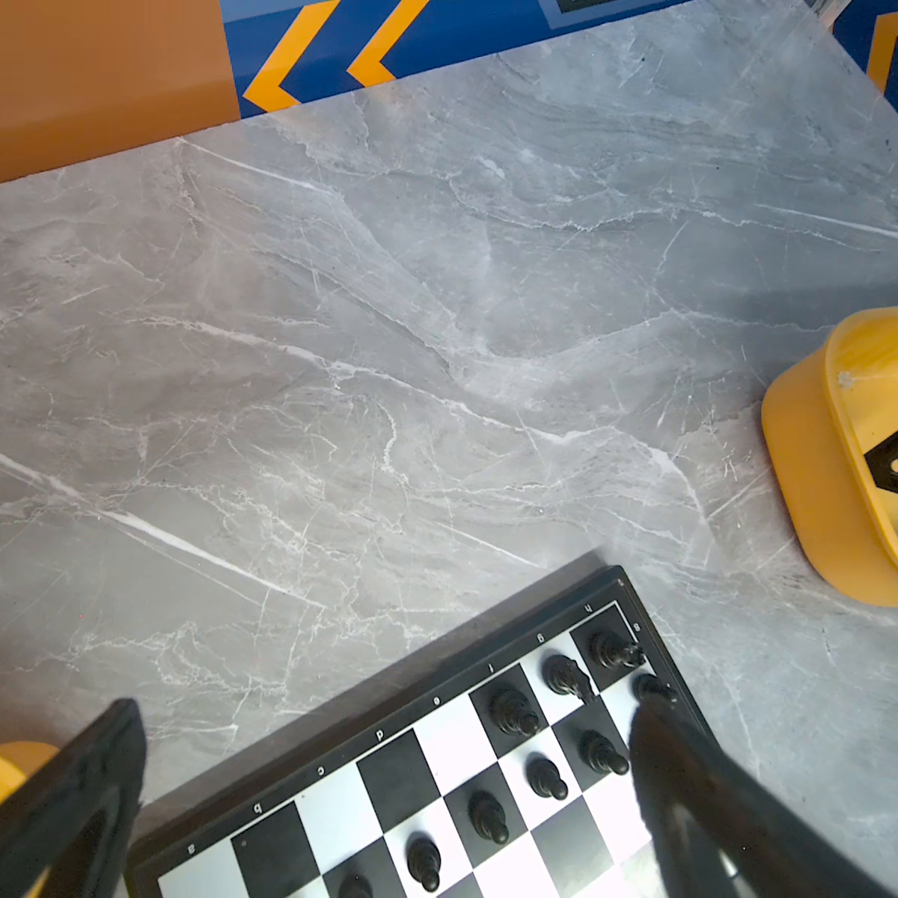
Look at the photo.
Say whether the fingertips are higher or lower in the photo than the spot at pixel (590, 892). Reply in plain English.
In the photo, the fingertips appear higher than the spot at pixel (590, 892).
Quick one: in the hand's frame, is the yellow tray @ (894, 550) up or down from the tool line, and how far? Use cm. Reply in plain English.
For the arm to point straight at the yellow tray @ (894, 550), its up/down shift in the tool frame is 7.4cm down.
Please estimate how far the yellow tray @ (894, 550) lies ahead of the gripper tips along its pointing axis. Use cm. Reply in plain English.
The axial distance from the jaws to the yellow tray @ (894, 550) is 14.1cm.
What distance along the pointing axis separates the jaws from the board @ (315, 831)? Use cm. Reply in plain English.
Along the tool axis, the board @ (315, 831) sits beyond the tool tip by 7.3cm.
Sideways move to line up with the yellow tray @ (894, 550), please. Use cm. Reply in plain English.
Seen from the wrist camera, the yellow tray @ (894, 550) is offset from the fingertips by 26.0cm to the right.
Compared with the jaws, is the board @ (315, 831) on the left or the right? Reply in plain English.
With respect to the fingers, the board @ (315, 831) is located on the left.
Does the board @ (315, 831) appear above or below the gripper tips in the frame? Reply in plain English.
In the frame, the board @ (315, 831) is below the gripper tips.
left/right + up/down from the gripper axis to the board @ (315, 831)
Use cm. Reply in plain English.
In gripper coordinates, pointing the fingers straight at the board @ (315, 831) calls for a shift of 3.3cm to the left and 17.0cm down.
